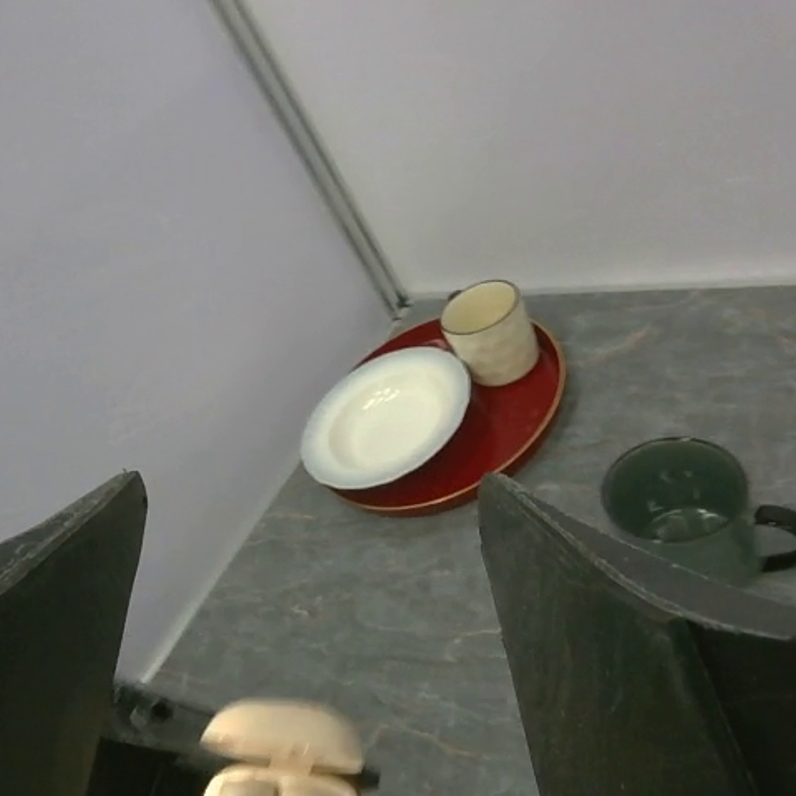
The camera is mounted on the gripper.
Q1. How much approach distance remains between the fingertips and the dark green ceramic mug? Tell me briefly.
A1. 18.1 cm or so.

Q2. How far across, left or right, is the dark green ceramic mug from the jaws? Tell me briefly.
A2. 27.4 cm right.

